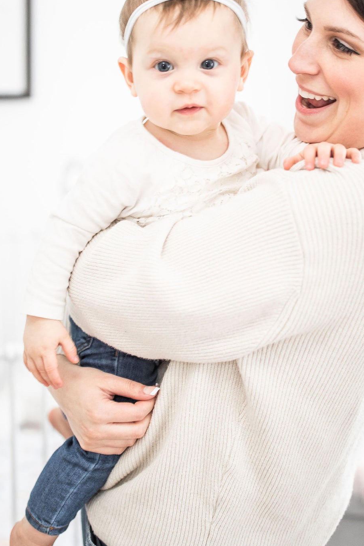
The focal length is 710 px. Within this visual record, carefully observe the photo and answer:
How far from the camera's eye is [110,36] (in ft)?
8.69

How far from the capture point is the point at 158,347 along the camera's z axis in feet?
2.56

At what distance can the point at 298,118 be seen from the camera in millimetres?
926

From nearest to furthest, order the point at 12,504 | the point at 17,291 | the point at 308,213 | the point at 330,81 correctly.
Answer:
the point at 308,213 → the point at 330,81 → the point at 12,504 → the point at 17,291

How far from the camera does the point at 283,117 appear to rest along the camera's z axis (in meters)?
3.03

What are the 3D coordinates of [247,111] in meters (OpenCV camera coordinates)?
(0.10, -0.25, 1.09)

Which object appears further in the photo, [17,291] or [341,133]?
[17,291]

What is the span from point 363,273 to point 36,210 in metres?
2.18

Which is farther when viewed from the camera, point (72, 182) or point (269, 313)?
point (72, 182)

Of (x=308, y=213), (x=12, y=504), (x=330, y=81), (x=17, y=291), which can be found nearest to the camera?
(x=308, y=213)

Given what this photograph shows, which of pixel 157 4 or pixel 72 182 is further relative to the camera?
pixel 72 182

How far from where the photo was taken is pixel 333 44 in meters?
0.84

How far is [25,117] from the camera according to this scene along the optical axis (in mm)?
2634

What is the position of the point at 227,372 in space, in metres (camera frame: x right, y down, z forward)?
(0.05, 0.11, 0.79)

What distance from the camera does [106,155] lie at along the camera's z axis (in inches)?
35.5

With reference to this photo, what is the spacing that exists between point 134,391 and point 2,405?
1.57 m

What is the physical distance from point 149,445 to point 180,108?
16.6 inches

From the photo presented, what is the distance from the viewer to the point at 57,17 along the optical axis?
8.43 ft

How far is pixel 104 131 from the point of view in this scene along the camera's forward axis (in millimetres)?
2777

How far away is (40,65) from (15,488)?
163 centimetres

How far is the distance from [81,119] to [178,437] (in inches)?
81.9

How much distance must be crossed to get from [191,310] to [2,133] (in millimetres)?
2080

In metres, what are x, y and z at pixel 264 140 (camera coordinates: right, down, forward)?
(0.12, -0.20, 1.05)
